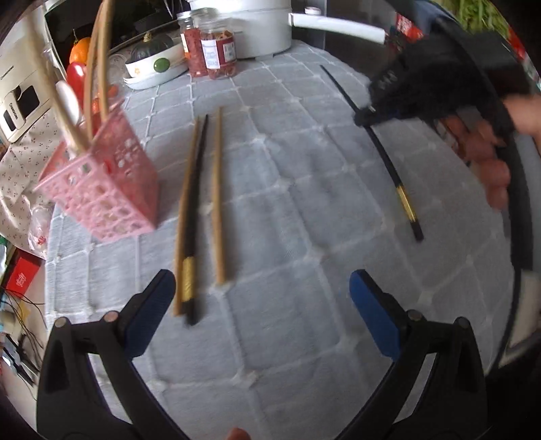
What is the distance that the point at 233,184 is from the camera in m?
0.180

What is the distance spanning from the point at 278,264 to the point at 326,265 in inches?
1.33

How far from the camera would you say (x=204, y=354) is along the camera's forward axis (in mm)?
113

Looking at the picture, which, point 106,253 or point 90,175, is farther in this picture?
point 106,253

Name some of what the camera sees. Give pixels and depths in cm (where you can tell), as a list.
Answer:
- white bowl (151, 65): 27.4 cm
- white pot (257, 27)
- grey quilted tablecloth (287, 203): 16.5 cm
- pink perforated basket (104, 192): 11.0 cm

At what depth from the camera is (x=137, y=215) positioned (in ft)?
0.467

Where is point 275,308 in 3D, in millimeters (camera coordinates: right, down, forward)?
(9, 63, 126)

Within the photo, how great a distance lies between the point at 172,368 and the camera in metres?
0.107

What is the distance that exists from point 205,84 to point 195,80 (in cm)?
3.7

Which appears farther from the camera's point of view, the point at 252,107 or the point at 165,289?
the point at 252,107

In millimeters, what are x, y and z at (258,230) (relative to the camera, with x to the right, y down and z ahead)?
(-2, 13, 156)

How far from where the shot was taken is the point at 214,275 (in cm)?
14.2

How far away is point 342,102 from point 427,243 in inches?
7.81

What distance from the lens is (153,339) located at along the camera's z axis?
11.8 centimetres

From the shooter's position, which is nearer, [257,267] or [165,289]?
[165,289]

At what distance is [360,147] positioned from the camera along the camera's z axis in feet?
0.618

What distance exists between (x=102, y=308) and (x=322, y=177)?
231 millimetres

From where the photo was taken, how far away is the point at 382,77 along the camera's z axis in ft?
0.259
